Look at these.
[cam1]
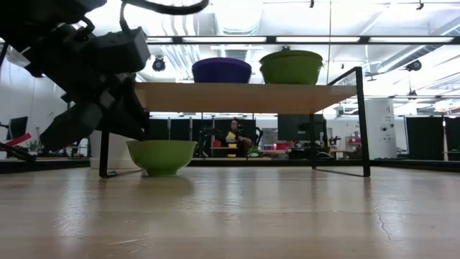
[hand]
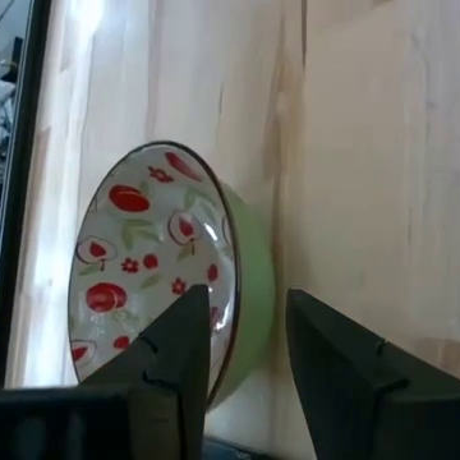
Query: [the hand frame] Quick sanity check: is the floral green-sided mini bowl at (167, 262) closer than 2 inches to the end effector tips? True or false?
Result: False.
